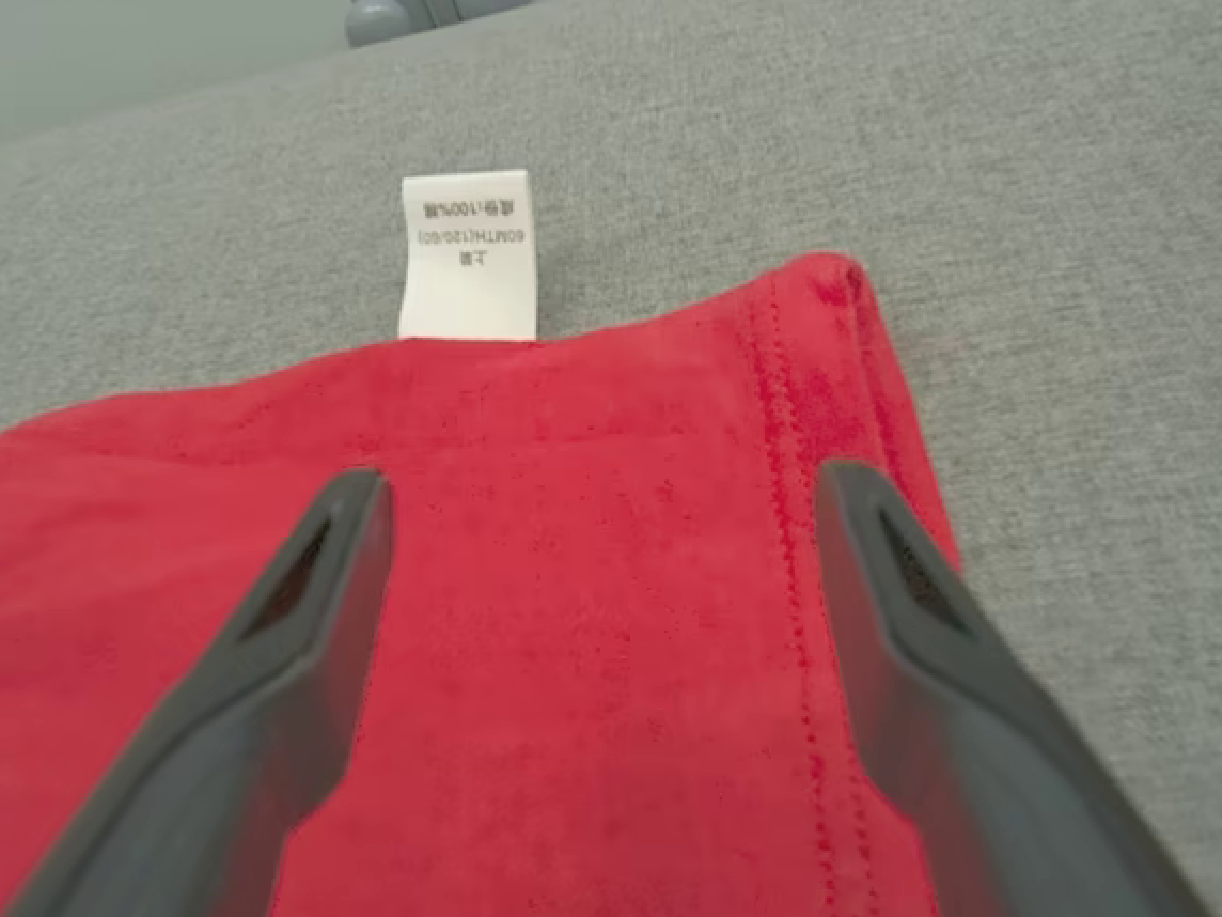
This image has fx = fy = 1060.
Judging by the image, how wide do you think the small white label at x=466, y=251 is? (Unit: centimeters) 2.5 centimeters
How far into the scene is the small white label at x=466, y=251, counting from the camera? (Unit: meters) 0.196 meters
